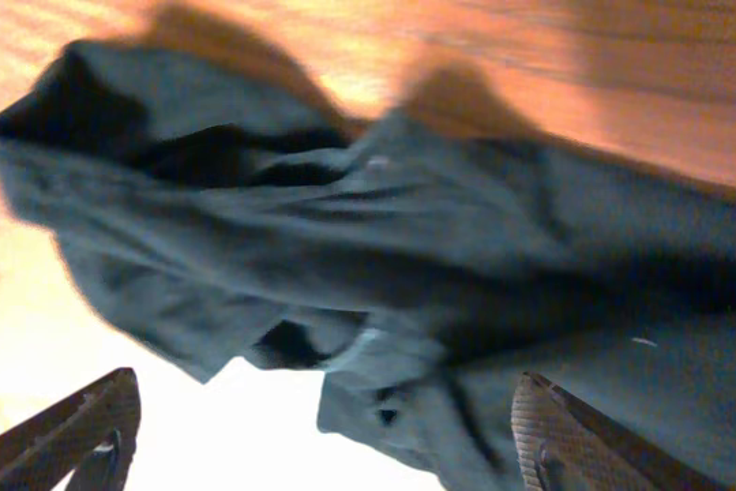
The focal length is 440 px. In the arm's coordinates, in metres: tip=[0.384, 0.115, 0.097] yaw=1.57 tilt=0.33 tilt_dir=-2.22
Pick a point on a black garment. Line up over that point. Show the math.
Black garment: at (408, 259)
Where the gripper would land: (375, 301)
Gap right in the image ~ 0.009 m
Gap up in the image ~ 0.013 m
Image right, in the arm's axes = (cos(yaw), sin(yaw)) = (cos(1.57), sin(1.57)) = (0.001, 1.000)
Image up, in the arm's axes = (-sin(yaw), cos(yaw)) = (-1.000, 0.001)
Move = gap right * image right + gap up * image up = 0.009 * (0.001, 1.000) + 0.013 * (-1.000, 0.001) = (-0.013, 0.009) m
Target = tip + move = (0.384, 0.115) + (-0.013, 0.009) = (0.371, 0.124) m
Length of the move = sqrt((-0.013)**2 + 0.009**2) = 0.016 m
Lined up before moving (within 0.02 m)? 0.016 < 0.02, so yes
